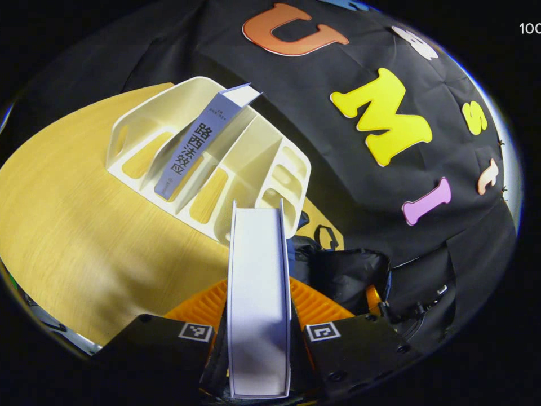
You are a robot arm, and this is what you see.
**Question:** Depth of the white book at (258, 282) from the viewer, in metres? Just the number.
**Answer:** 0.112

**Question:** What's the distance to the cream bookshelf at (245, 163) from the camera position, in metres? Just the number.
**Answer:** 0.445

**Question:** Order pixel (168, 319) and pixel (347, 213) by distance to the camera: which is closest?
**Answer:** pixel (168, 319)

**Question:** How far does pixel (351, 326) lie from the point of view of this shot, in metres? Just the number.
**Answer:** 0.062

**Question:** Pixel (306, 293) nearer to the lens than pixel (248, 153)? (Y/N)
**Answer:** Y

**Question:** What's the camera depth reading for pixel (250, 338), in metres? Just the number.
**Answer:** 0.083

**Question:** depth of pixel (295, 241)
Answer in metres. Just the number.
**Answer:** 0.479

